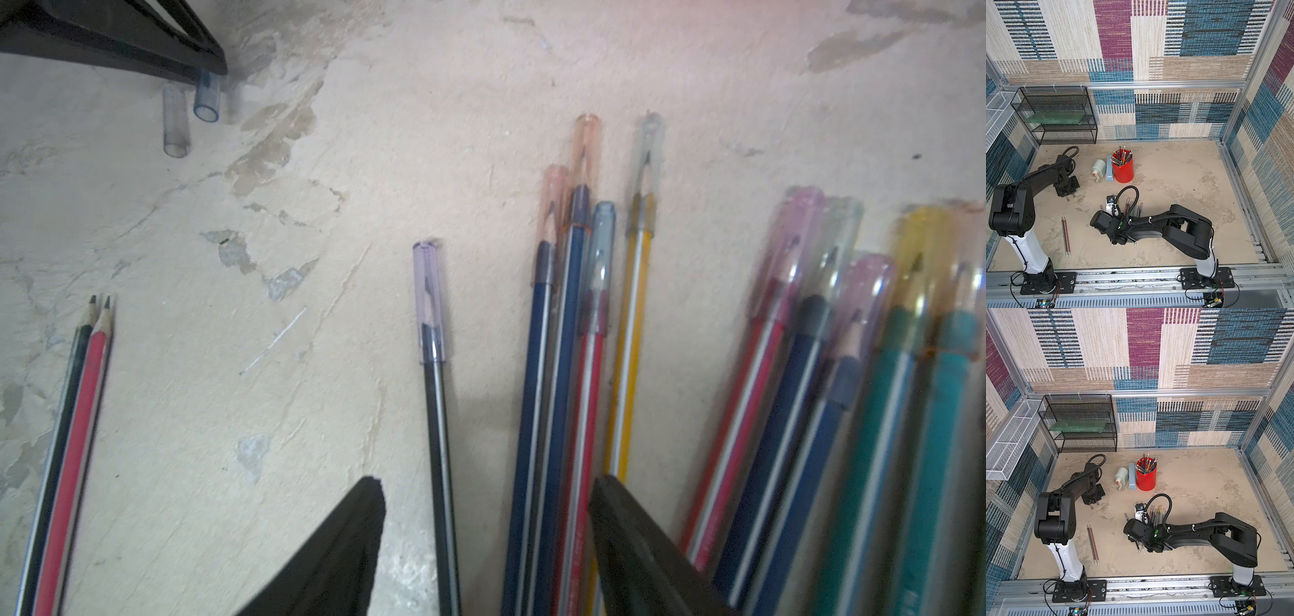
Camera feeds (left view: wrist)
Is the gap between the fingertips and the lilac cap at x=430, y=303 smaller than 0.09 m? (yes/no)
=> Yes
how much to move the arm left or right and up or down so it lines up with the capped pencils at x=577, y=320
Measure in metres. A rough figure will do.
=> 0.03 m to the right, 0.03 m up
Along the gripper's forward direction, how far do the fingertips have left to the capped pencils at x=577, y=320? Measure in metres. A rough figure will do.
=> Approx. 0.05 m
